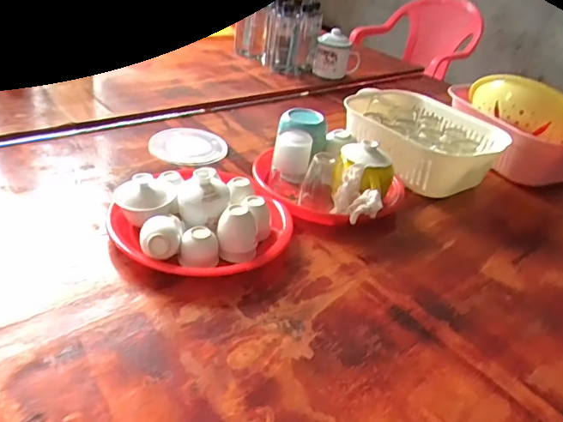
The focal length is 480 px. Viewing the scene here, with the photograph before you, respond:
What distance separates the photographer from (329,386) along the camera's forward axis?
504 millimetres

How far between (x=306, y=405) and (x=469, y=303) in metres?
0.279

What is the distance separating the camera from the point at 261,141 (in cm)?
95.1

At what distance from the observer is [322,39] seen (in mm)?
1320

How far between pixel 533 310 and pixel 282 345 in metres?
0.337

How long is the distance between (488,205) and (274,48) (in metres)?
0.724

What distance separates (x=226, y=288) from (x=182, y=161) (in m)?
0.334

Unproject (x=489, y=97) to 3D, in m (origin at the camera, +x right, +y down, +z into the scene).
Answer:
(0.404, -0.221, 0.960)

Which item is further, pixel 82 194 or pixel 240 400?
pixel 82 194

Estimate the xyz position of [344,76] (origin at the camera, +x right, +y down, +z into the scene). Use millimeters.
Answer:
(173, -371, 1343)

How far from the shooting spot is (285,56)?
1309 mm

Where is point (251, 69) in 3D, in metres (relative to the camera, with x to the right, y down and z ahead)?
(-0.084, -0.388, 1.321)

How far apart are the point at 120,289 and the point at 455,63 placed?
191.4 centimetres

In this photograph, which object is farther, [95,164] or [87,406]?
[95,164]

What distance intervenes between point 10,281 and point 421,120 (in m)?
0.762

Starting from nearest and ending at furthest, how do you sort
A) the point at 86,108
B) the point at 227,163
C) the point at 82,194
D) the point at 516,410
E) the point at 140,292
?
the point at 516,410 → the point at 140,292 → the point at 82,194 → the point at 227,163 → the point at 86,108

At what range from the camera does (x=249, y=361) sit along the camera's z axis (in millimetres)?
517

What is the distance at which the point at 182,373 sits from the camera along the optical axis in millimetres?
491

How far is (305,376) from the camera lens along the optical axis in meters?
0.512

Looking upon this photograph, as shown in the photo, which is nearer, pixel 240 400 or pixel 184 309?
pixel 240 400

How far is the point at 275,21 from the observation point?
1293 millimetres

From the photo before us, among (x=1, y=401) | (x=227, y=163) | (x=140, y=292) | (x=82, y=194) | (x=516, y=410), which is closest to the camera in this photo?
(x=1, y=401)

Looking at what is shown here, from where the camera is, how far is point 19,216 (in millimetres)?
696
